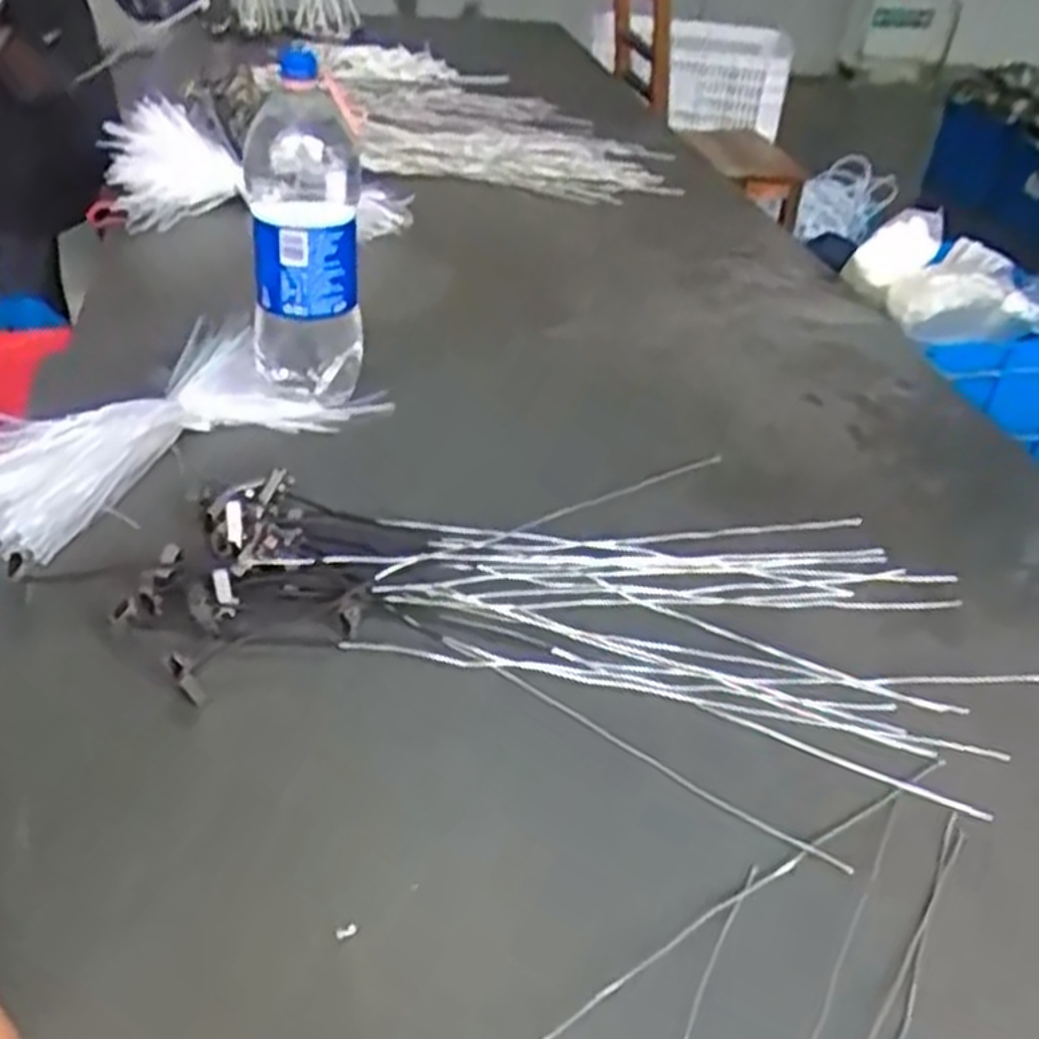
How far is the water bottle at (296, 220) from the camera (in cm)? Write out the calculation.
Edge pixels: (300, 45), (304, 391)
Real size ≈ 33.3 cm
Size in the image = √((304 - 300)² + (391 - 45)²) = 346 px
Focal length ≈ 1040 px
Distance from the camera = focal length × real size / size in the image = 1040 × 33.3 / 346 = 100.1 cm
